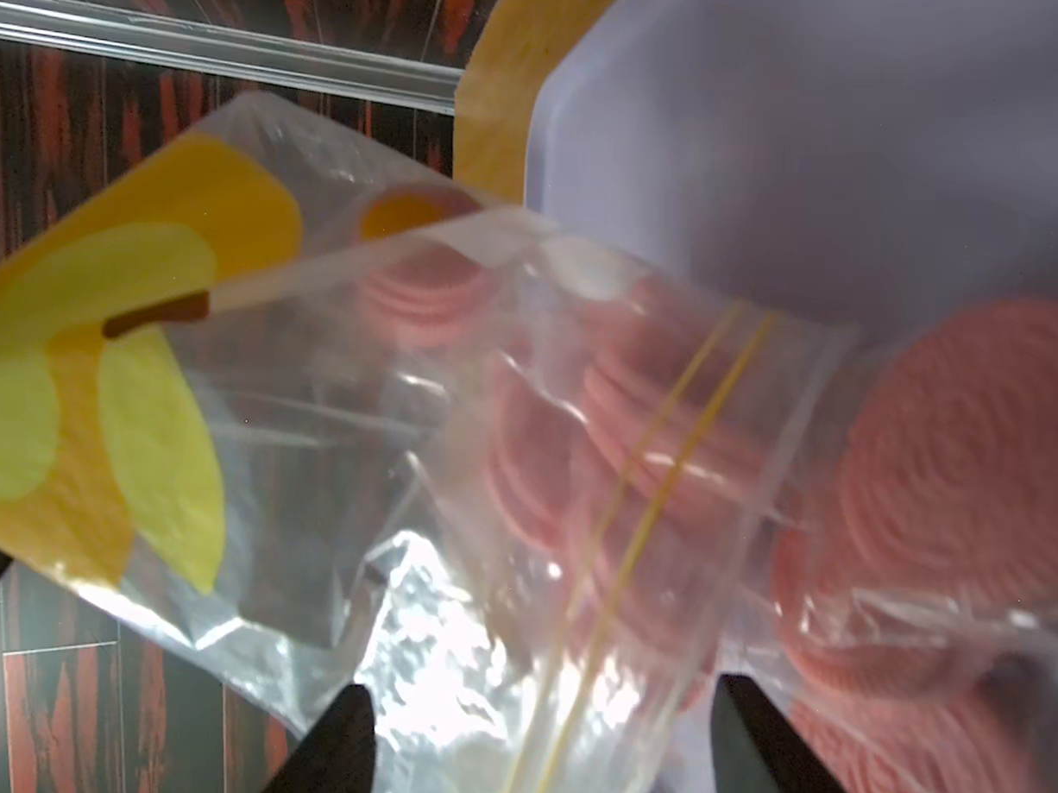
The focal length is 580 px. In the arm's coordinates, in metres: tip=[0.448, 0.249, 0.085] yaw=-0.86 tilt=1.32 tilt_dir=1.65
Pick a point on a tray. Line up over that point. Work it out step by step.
Tray: pixel (947, 48)
Going straight down, the gripper lands at: (888, 669)
Offset right in the picture ~ 0.025 m
Offset up in the picture ~ 0.110 m
Picture right, in the arm's axes = (cos(yaw), sin(yaw)) = (cos(-0.86), sin(-0.86)) = (0.652, -0.758)
Picture up, in the arm's axes = (-sin(yaw), cos(yaw)) = (0.758, 0.652)
Move = offset right * picture right + offset up * picture up = 0.025 * (0.652, -0.758) + 0.110 * (0.758, 0.652) = (0.100, 0.053) m
New position = tip + move = (0.448, 0.249) + (0.100, 0.053) = (0.548, 0.302) m
Length of the move = sqrt(0.100**2 + 0.053**2) = 0.113 m
Lined up before the move (within 0.02 m)? 0.113 >= 0.02, so no
